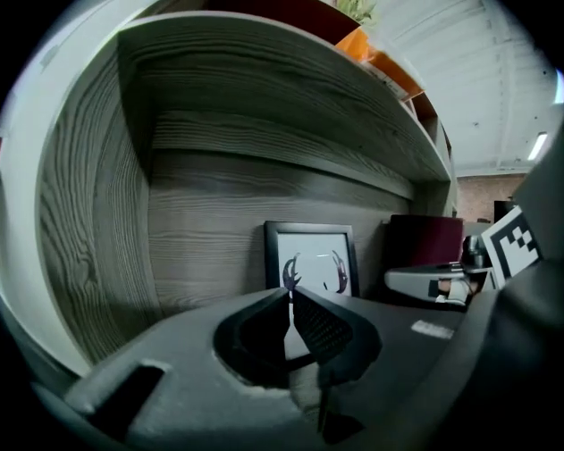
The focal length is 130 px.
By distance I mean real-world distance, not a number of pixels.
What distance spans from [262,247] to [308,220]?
0.268 ft

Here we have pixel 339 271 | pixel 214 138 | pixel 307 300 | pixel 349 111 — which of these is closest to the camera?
pixel 307 300

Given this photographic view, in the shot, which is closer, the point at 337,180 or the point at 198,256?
the point at 198,256

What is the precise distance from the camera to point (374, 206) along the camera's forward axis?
0.259 metres

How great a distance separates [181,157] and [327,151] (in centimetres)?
20.4

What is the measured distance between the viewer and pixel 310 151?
17.8 centimetres

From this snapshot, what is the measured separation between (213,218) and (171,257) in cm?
7.7

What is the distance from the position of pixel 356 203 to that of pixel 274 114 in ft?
0.671

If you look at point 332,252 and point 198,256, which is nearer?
point 198,256

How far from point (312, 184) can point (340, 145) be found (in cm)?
8.5

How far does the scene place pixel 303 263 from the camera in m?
0.177

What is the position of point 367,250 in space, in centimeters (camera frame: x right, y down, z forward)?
(18.8, 5.6, 26.3)

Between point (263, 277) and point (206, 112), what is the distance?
23.3 cm

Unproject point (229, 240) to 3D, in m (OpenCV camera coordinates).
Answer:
(-0.068, 0.020, 0.168)

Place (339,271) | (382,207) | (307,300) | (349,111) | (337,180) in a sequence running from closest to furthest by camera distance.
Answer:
(307,300), (349,111), (339,271), (337,180), (382,207)

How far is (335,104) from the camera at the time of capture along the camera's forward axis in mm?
108

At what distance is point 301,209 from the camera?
7.84 inches

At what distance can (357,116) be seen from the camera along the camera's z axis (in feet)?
0.393

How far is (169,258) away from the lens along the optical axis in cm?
14.3

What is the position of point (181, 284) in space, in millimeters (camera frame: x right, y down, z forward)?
(-135, 79, 150)

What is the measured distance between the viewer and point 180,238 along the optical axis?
0.481 feet

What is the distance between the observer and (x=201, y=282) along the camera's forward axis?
0.522 feet

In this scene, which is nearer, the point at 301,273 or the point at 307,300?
the point at 307,300
